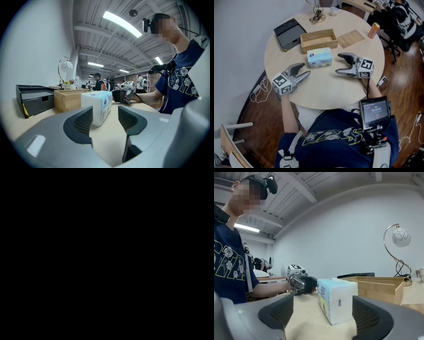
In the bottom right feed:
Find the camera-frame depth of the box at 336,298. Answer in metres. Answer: Roughly 0.115 metres from the viewpoint.
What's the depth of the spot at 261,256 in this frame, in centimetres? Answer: 288.6 centimetres, roughly.
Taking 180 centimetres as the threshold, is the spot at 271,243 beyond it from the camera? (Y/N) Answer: Y
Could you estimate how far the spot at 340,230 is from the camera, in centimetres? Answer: 116.1 centimetres.
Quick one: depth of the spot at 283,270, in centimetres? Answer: Roughly 210.8 centimetres.
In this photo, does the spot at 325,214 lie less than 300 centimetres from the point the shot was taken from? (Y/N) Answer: Y
